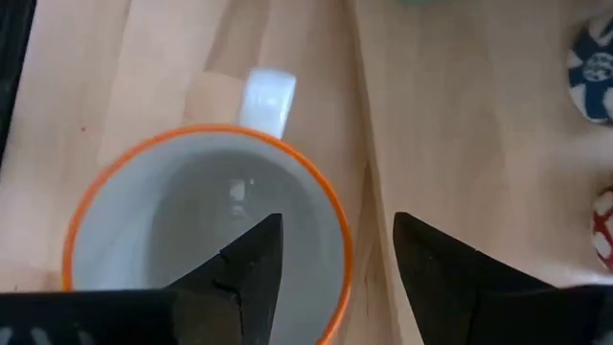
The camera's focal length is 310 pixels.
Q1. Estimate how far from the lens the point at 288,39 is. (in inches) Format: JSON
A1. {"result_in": 7.9}

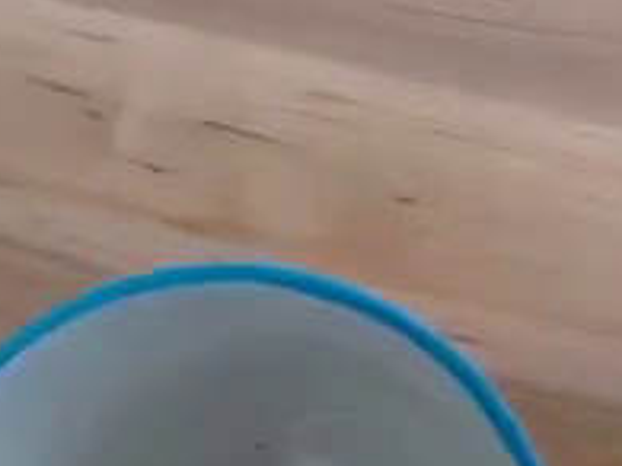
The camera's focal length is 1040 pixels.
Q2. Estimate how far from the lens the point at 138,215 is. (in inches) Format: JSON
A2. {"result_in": 9.6}

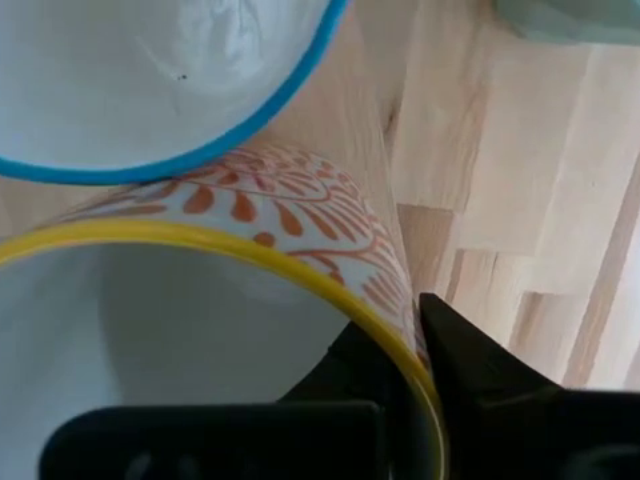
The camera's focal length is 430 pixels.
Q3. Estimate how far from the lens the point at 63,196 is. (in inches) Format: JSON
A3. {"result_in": 7.2}

